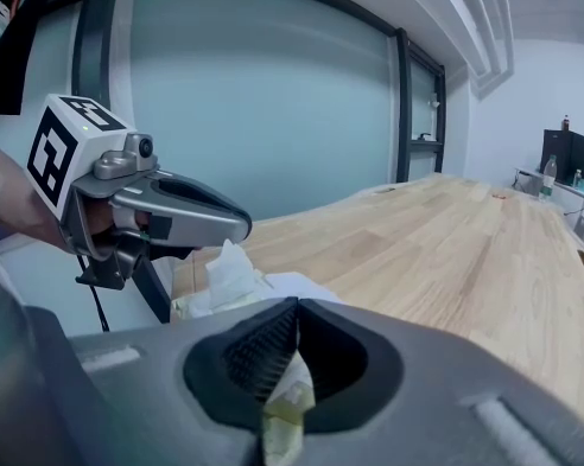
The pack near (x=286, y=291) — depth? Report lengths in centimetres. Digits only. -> 17.8
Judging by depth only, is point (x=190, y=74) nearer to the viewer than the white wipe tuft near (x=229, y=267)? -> no
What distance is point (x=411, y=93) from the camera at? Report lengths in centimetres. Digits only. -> 91.6
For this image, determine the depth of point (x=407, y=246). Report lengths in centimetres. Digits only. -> 31.2
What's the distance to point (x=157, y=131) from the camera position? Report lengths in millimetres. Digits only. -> 519
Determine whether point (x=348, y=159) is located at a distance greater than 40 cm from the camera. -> yes
